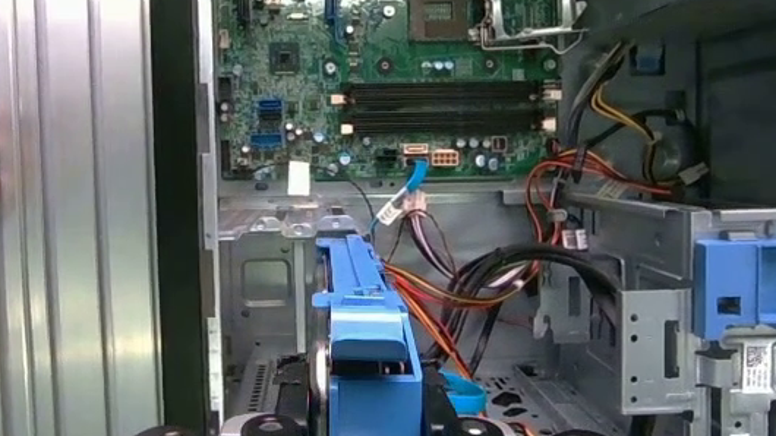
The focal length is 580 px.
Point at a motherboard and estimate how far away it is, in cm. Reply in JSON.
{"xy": [359, 63], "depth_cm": 42.0}
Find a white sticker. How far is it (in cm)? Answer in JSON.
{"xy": [756, 356], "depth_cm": 27.9}
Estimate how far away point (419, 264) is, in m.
0.43
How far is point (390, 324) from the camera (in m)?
0.14
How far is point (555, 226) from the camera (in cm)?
40.2
